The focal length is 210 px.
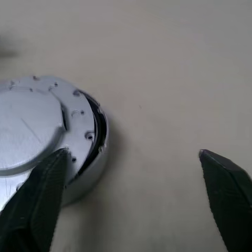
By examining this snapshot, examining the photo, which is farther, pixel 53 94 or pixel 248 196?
pixel 53 94

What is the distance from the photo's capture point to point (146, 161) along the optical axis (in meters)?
0.144

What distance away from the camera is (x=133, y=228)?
0.382 feet

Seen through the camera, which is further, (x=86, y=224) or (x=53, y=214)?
(x=86, y=224)

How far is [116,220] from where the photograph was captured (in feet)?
0.396

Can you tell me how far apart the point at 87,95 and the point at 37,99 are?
1.32 inches

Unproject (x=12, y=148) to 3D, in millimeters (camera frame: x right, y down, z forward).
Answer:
(-57, 11, 99)

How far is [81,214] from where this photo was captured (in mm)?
122

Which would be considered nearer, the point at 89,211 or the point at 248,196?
the point at 248,196

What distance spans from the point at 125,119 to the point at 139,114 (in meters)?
0.012

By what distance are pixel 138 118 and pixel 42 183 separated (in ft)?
0.349

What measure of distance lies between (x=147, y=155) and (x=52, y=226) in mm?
88

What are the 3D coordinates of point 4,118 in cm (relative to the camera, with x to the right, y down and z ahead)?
(-6.7, -0.5, 10.9)

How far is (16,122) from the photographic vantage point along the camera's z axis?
108mm

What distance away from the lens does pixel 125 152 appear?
14.9 centimetres

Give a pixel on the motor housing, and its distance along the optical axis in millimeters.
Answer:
(94,170), 119 millimeters

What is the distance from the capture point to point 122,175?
0.455 ft

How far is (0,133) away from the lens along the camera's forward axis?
4.09 inches
